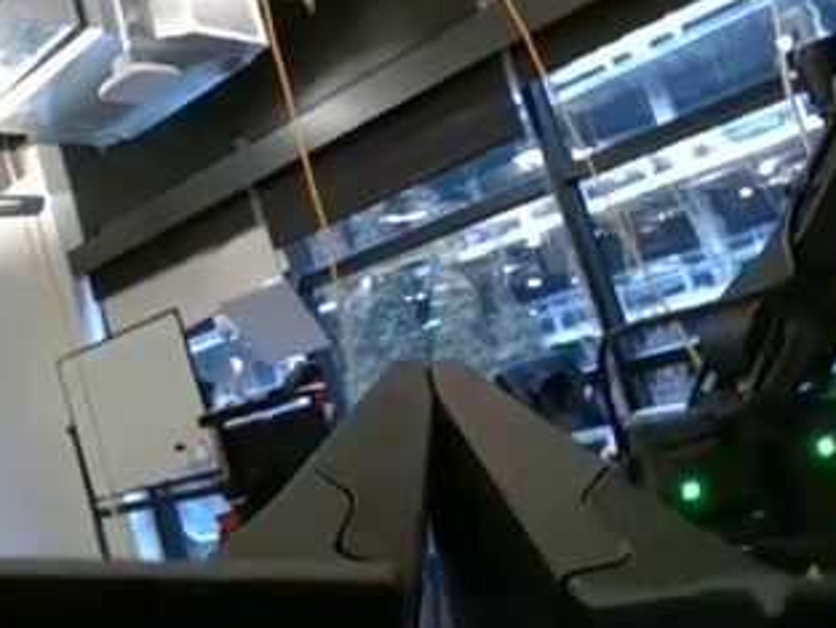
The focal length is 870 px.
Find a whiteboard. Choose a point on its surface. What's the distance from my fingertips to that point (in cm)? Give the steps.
Where the fingertips would meet: at (403, 403), depth ≈ 11.0 cm
Whiteboard: at (129, 378), depth ≈ 443.6 cm
Forward = object depth − fingertip depth = 443.6 − 11.0 = 432.6 cm
Right of the fingertips ≈ -100.4 cm
Down from the fingertips ≈ 62.8 cm
Distance = √(forward² + right² + down²) = √(432.6² + (-100.4)² + 62.8²) = 448.5 cm
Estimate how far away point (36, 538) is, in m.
4.427
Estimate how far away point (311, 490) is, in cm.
7.0
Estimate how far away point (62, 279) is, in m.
4.957
